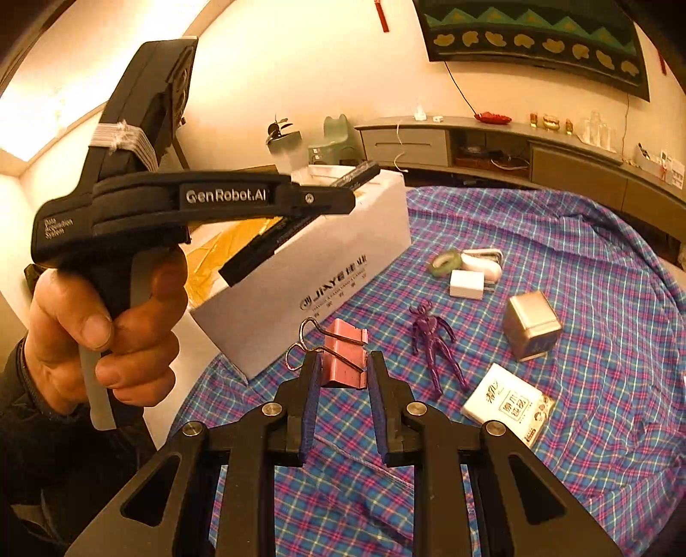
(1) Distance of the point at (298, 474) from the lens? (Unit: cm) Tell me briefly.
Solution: The point at (298, 474) is at a depth of 19.8 cm.
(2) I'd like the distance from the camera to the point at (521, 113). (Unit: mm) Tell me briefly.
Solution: The point at (521, 113) appears at a camera distance of 1049 mm.
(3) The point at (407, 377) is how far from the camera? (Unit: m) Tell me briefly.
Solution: The estimated depth of the point at (407, 377) from the camera is 0.250 m.
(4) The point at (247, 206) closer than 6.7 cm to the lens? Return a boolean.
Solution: False
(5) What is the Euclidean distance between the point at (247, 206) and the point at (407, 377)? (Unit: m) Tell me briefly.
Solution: Measured in 3D, the distance from the point at (247, 206) to the point at (407, 377) is 0.221 m.
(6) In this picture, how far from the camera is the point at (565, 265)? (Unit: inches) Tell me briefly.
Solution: The point at (565, 265) is at a depth of 11.5 in.
